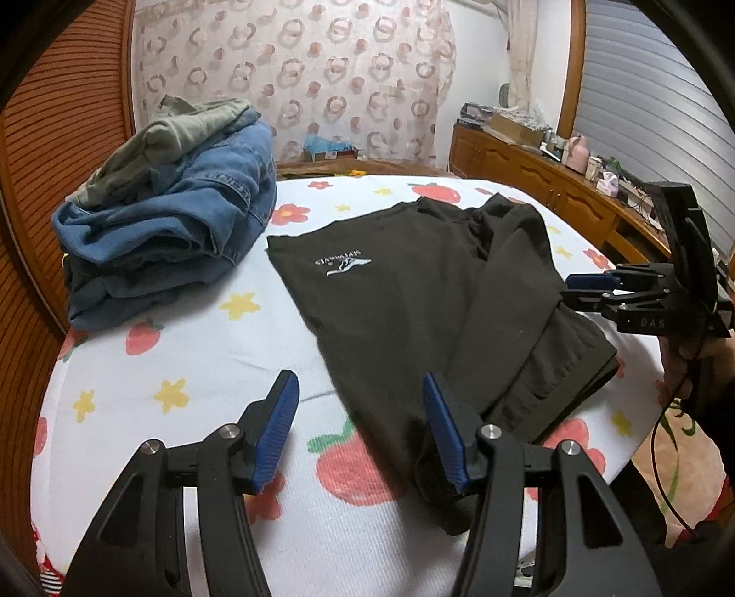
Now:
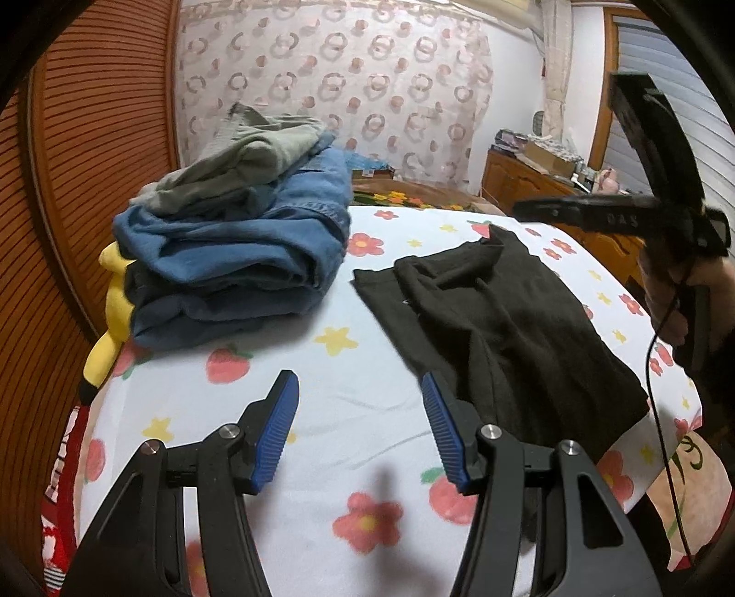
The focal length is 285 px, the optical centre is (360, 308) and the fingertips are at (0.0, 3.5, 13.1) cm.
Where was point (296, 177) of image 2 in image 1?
[203, 154]
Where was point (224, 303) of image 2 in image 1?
[141, 280]
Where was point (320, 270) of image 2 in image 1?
[216, 235]
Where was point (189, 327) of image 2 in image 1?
[113, 306]
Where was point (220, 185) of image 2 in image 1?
[131, 171]
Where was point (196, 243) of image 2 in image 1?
[114, 227]
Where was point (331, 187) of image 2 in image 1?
[235, 157]
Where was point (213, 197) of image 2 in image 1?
[126, 183]
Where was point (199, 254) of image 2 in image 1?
[113, 236]
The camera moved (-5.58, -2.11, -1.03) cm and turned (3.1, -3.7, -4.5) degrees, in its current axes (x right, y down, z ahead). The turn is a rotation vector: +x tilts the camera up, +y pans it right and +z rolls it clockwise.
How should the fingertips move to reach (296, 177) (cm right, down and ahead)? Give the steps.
Same point in image 1: (203, 154)
Lens distortion: too large to triangulate
Depth ≈ 21.2 cm
Right of the camera ≈ -5.3 cm
Down from the camera ≈ -10.8 cm
From the fingertips = (right, down, depth) - fingertips = (-5.3, -10.8, 21.2) - (0.0, 3.5, 13.1) = (-5.3, -14.3, 8.1) cm
Between the fingers? no
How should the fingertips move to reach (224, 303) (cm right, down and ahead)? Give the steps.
Same point in image 1: (141, 280)
Lens distortion: too large to triangulate
Depth ≈ 18.7 cm
Right of the camera ≈ -9.7 cm
Down from the camera ≈ -0.3 cm
From the fingertips = (right, down, depth) - fingertips = (-9.7, -0.3, 18.7) - (0.0, 3.5, 13.1) = (-9.7, -3.8, 5.6) cm
Between the fingers? no
